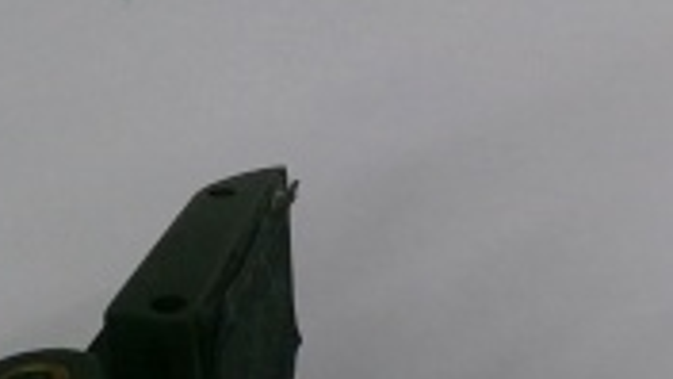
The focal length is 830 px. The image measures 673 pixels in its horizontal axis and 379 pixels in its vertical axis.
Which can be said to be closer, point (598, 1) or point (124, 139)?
point (124, 139)

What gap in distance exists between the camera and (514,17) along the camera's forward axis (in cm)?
21.4

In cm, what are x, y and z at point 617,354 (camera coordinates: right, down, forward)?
(6.1, 3.5, 17.1)

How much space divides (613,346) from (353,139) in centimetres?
7.5

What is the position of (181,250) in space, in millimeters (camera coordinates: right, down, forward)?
(-15, 6, 88)

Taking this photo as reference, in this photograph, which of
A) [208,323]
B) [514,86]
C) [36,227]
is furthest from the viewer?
[514,86]

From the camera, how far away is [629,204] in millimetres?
189

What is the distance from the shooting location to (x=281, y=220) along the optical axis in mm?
102

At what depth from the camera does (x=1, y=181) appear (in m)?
0.187

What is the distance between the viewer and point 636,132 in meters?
0.199

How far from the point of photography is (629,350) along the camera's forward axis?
0.565ft

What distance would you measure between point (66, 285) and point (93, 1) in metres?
0.073

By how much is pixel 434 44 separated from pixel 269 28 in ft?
0.133

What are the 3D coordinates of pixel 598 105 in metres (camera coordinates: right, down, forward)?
(0.066, -0.021, 0.202)

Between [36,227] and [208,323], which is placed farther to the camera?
[36,227]

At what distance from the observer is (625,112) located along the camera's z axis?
201mm

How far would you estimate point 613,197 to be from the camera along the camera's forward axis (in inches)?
7.47

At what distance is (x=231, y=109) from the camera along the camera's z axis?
0.197m

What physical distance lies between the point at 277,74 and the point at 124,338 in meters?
0.132

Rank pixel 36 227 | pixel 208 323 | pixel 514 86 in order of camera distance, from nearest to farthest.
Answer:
1. pixel 208 323
2. pixel 36 227
3. pixel 514 86

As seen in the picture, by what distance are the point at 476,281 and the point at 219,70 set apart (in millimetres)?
78

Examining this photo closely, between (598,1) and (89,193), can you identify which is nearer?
(89,193)
